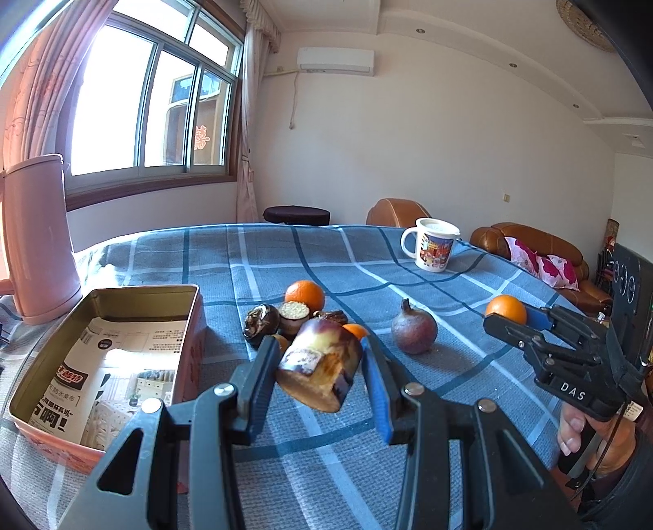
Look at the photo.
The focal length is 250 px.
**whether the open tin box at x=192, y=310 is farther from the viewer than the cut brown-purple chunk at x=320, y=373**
Yep.

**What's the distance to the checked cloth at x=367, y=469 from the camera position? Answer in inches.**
5.0in.

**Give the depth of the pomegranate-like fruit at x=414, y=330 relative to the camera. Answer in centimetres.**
22.9cm.

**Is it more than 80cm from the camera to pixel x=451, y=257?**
Nope.

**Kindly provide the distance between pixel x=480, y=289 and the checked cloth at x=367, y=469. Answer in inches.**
16.5in.

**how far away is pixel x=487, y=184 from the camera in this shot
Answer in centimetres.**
218.7cm.

